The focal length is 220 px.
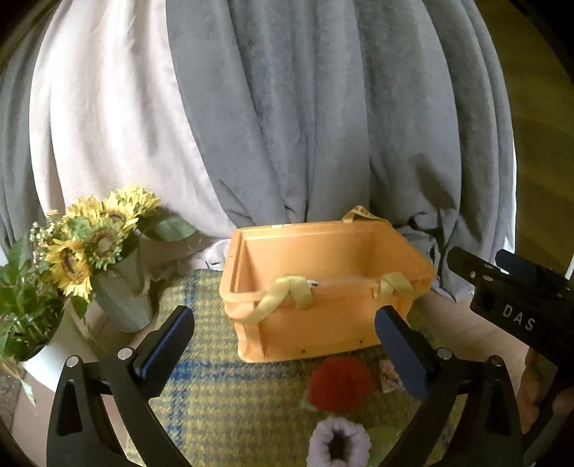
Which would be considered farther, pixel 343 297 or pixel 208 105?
pixel 208 105

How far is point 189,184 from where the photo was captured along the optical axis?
427mm

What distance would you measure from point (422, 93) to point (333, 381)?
1.509 feet

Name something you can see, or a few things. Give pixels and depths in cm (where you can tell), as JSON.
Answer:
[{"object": "white pot", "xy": [54, 359]}, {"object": "red fuzzy plush", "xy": [341, 384], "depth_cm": 20.6}, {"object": "small patterned cloth", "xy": [389, 375], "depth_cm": 24.3}, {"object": "mat", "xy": [222, 395], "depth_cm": 25.1}, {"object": "orange bin", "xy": [323, 323], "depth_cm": 28.3}, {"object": "lilac fuzzy ring", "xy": [339, 445]}]

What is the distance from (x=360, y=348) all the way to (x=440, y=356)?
290 mm

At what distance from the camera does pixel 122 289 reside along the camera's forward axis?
298 mm

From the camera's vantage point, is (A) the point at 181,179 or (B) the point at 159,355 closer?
(B) the point at 159,355

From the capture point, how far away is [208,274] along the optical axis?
469 millimetres

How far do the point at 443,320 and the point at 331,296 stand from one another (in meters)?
0.299

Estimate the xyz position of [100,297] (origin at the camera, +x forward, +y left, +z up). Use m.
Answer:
(0.276, 0.316, -0.091)

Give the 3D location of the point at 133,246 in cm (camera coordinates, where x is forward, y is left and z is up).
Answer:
(32.1, 26.2, -0.3)

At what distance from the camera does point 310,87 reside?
32.2 centimetres

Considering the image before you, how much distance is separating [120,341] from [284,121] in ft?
1.721

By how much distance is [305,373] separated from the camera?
0.938ft

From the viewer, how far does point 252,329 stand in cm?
27.1

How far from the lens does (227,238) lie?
526 mm

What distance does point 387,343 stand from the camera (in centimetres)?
8.7

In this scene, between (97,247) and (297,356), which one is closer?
(97,247)
